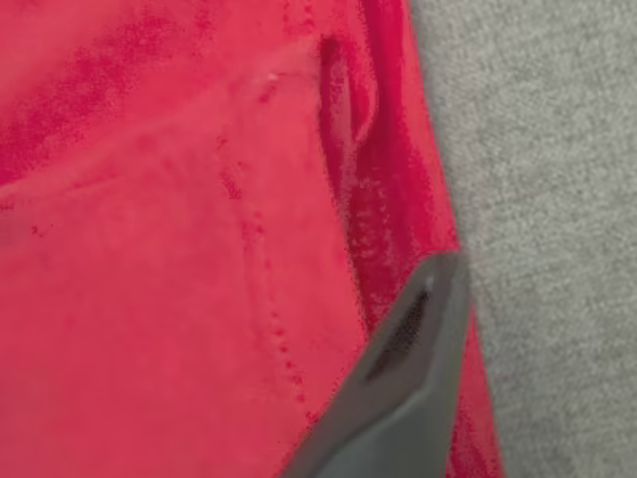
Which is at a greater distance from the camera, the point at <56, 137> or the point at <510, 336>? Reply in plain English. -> Of the point at <56, 137> and the point at <510, 336>, the one with the larger depth is the point at <56, 137>.
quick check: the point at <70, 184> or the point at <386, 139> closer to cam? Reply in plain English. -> Between the point at <386, 139> and the point at <70, 184>, the nearer to the camera turns out to be the point at <386, 139>.
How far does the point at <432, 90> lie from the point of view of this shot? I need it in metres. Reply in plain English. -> The camera is separated from the point at <432, 90> by 0.128 metres.
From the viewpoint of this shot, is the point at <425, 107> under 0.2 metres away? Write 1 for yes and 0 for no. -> 1
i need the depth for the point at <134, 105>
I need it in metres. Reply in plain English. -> The depth of the point at <134, 105> is 0.152 metres.
